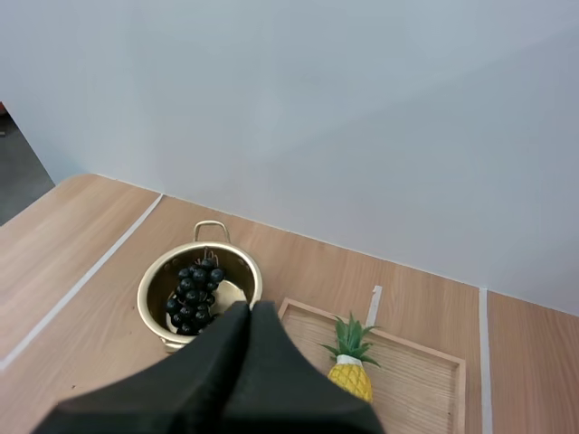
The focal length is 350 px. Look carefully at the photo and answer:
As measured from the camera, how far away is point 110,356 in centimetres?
46.6

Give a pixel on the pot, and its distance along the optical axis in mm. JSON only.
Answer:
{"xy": [149, 289], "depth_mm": 471}

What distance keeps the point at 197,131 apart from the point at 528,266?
0.543m

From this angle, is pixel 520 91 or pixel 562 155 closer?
pixel 520 91

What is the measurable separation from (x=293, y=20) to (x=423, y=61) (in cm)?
15.0

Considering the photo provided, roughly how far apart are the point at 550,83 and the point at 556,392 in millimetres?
394

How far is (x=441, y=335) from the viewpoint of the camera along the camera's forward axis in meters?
0.510

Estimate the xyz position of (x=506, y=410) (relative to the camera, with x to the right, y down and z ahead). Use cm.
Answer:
(27.3, 24.3, 44.2)

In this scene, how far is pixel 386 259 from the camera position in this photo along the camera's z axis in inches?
23.80

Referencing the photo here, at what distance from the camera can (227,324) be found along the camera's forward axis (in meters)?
0.096

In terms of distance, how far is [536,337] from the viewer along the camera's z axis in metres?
0.515

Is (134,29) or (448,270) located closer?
(134,29)

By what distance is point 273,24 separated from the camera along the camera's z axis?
400 mm

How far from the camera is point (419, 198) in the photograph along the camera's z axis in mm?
497

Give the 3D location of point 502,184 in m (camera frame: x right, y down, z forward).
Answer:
(0.266, -0.045, 0.438)

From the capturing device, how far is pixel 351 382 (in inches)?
15.55

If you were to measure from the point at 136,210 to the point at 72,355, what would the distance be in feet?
0.915

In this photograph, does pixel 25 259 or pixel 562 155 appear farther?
pixel 25 259
